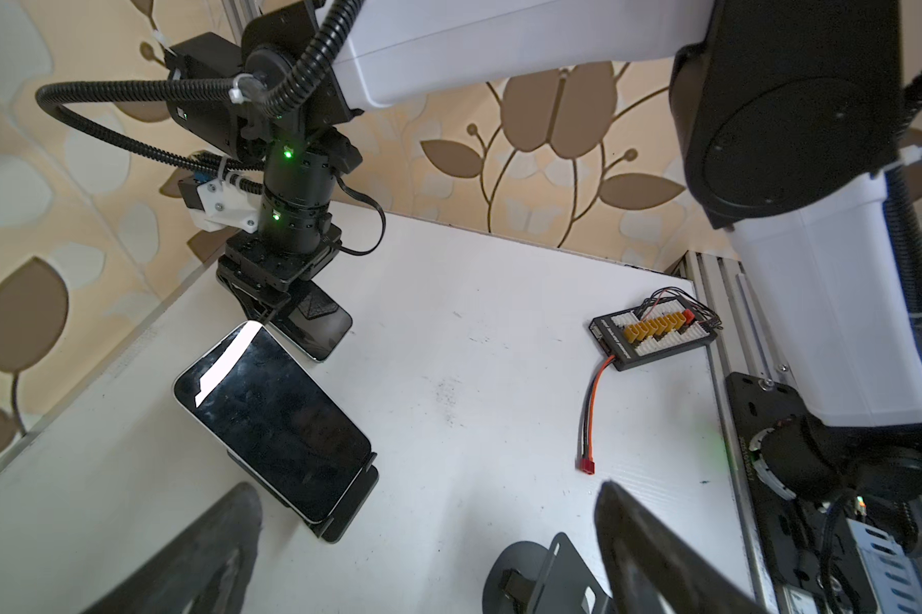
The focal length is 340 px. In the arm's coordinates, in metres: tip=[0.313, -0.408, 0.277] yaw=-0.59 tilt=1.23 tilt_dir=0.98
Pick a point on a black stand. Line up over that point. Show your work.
Black stand: at (359, 500)
Spot straight below the gripper: (433, 600)
Error right in the picture ≈ -0.068 m
Error up in the picture ≈ 0.068 m
Picture right, in the arm's axes = (cos(yaw), sin(yaw)) = (cos(-0.59), sin(-0.59)) = (0.831, -0.556)
Picture up, in the arm's axes = (-sin(yaw), cos(yaw)) = (0.556, 0.831)
Move = error right × picture right + error up × picture up = -0.068 × (0.831, -0.556) + 0.068 × (0.556, 0.831) = (-0.019, 0.094) m
New position = tip + move = (0.313, -0.408) + (-0.019, 0.094) = (0.294, -0.314) m
Distance to move = √((-0.019)² + 0.094²) = 0.096 m
Already lined up (within 0.02 m)? 0.096 ≥ 0.02, so no
